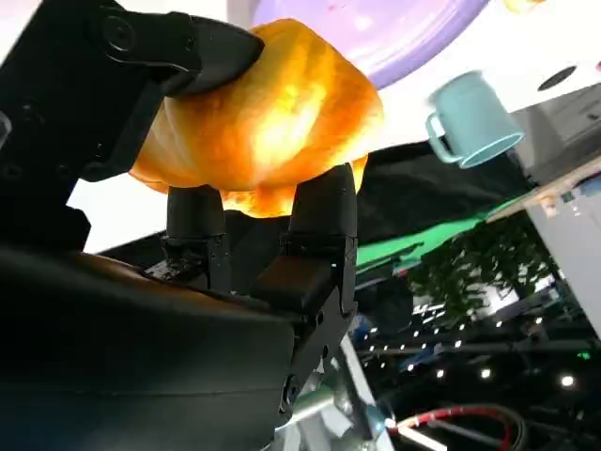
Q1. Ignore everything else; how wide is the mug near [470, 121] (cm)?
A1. about 9.1 centimeters

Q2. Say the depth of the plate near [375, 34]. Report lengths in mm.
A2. about 294 millimeters

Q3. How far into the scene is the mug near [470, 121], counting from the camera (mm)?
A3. about 427 millimeters

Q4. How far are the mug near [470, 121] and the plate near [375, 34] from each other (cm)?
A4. about 19.4 centimeters

